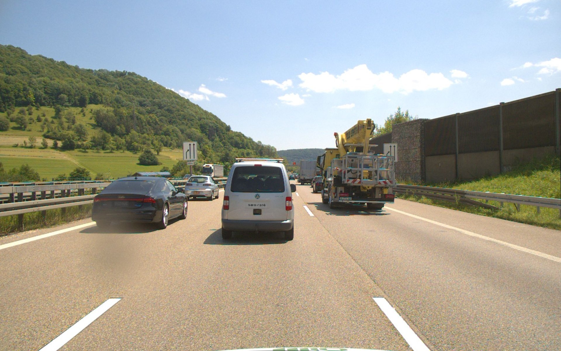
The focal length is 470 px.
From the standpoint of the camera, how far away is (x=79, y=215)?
56.1ft

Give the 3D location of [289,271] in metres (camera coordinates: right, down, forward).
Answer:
(0.08, 1.51, 7.56)

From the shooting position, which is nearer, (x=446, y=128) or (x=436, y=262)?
(x=436, y=262)

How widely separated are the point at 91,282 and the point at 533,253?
8.20 metres

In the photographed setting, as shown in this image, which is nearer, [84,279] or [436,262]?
[84,279]

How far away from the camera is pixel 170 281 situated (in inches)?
269

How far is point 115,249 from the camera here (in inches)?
380

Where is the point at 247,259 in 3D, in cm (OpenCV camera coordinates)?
(-68, 151, 867)

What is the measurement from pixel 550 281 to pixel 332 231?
21.5 ft

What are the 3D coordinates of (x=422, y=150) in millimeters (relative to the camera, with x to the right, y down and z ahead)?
(11635, -1800, 39827)

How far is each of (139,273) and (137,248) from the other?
2529 mm

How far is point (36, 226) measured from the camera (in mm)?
14129

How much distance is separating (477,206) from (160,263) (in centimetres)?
1609

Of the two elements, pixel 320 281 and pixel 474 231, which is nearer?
pixel 320 281

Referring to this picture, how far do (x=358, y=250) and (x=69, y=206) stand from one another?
10.3 meters

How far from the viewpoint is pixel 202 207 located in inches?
873

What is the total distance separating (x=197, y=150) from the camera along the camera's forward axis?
41587 mm

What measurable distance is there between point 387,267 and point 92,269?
4.85 meters

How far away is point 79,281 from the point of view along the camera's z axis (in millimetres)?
6766

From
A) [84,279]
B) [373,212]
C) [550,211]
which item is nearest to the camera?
[84,279]

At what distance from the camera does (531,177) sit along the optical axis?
79.5 ft

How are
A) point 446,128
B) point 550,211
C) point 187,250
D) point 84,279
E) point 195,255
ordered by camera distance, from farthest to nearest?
point 446,128
point 550,211
point 187,250
point 195,255
point 84,279

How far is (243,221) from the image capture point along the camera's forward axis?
1053 cm
